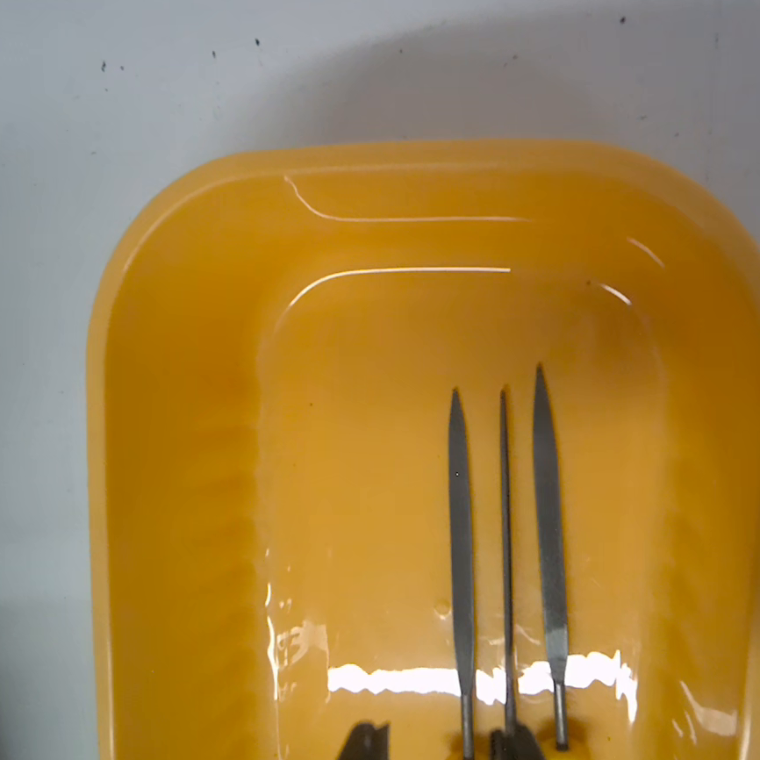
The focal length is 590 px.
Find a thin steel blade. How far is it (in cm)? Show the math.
Pixel: (548, 491)
Edges: (541, 367), (561, 749)
Span in the image = √((561 - 541)² + (749 - 367)²) = 383 px
Actual span ≈ 11.8 cm
Distance = focal length × actual span / span in the image = 590 × 11.8 / 383 = 18.2 cm
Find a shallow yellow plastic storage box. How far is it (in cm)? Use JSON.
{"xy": [320, 286], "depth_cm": 20.3}
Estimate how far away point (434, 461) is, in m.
0.200
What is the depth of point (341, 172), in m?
0.142
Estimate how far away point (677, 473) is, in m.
0.181
